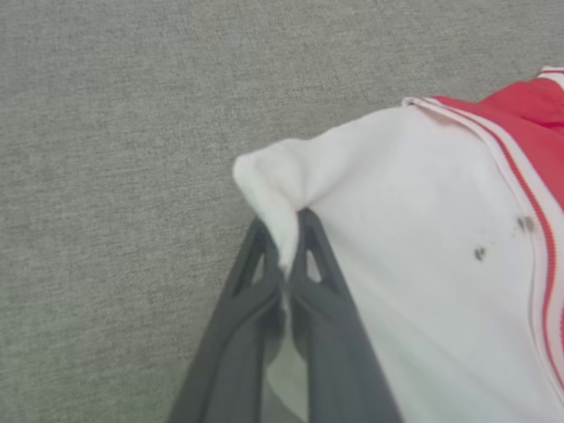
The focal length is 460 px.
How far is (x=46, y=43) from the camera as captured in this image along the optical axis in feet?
0.634

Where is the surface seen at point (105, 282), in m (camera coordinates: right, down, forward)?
(-0.058, 0.023, 0.155)

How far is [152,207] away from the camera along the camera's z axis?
6.55 inches

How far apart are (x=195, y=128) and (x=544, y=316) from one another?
141mm

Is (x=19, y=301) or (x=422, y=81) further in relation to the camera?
(x=422, y=81)

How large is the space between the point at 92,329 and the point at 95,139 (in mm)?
70

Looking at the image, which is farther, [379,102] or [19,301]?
[379,102]

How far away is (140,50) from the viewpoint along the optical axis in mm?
195

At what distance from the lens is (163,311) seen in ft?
0.500

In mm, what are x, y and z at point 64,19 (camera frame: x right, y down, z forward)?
(-95, -84, 200)

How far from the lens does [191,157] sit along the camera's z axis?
6.89 inches

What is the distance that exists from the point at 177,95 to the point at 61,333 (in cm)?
9.7

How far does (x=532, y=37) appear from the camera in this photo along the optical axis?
21.8 centimetres

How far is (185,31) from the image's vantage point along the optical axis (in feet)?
0.659

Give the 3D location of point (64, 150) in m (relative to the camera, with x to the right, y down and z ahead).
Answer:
(-0.080, -0.023, 0.173)

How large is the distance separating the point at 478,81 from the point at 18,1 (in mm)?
210

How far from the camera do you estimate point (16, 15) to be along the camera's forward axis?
7.85 inches

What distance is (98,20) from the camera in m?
0.200

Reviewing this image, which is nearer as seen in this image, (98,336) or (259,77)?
(98,336)

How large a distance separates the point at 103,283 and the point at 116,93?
77 mm

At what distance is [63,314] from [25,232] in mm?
32
